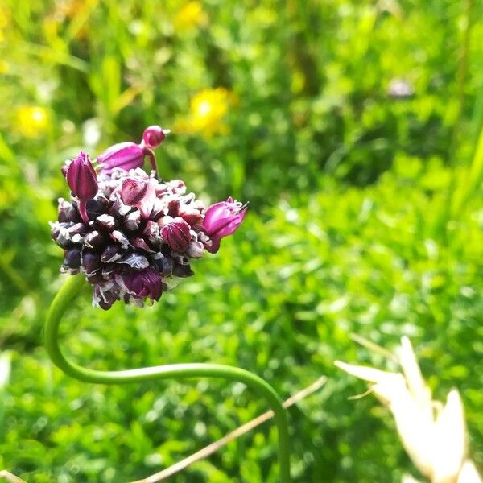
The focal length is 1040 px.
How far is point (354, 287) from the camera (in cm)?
27.1
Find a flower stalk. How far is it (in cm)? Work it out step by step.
Pixel: (160, 372)
Opposite edges: (47, 321), (286, 425)
Span in pixels = sqrt((286 - 47)**2 + (425 - 321)**2) = 261 px
Real span ~ 4.3 cm
Distance from the camera = focal length * real span / span in pixels = 1040 * 4.3 / 261 = 17.1 cm
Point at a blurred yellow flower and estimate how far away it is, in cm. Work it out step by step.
Pixel: (207, 112)
Opposite edges: (178, 131), (229, 92)
Span in pixels = sqrt((229 - 178)**2 + (131 - 92)**2) = 64 px
Real span ~ 2.3 cm
Distance from the camera = focal length * real span / span in pixels = 1040 * 2.3 / 64 = 37.4 cm
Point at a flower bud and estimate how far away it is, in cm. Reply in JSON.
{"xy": [222, 221], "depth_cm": 17.3}
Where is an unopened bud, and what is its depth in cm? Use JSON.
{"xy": [82, 178], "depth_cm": 16.5}
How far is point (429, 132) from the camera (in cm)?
37.1
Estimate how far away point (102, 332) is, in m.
0.287
